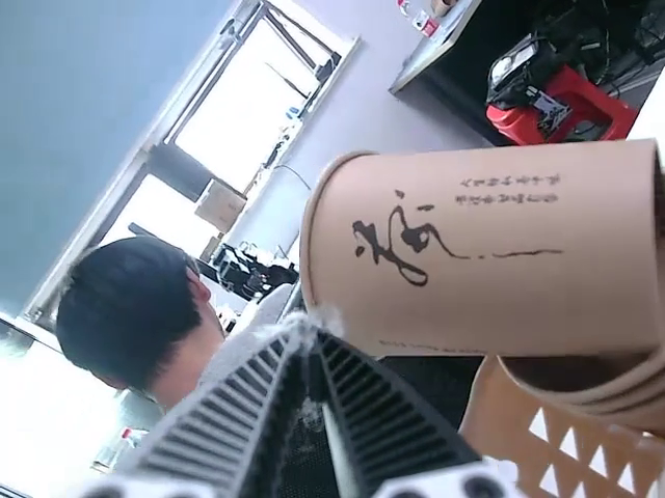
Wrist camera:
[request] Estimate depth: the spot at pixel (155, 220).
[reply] Approximately 2459mm.
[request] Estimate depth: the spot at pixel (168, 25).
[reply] Approximately 2214mm.
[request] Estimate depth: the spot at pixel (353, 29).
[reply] Approximately 2291mm.
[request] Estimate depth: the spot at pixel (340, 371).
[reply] Approximately 104mm.
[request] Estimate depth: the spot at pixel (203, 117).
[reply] Approximately 2429mm.
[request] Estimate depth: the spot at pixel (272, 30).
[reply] Approximately 2390mm.
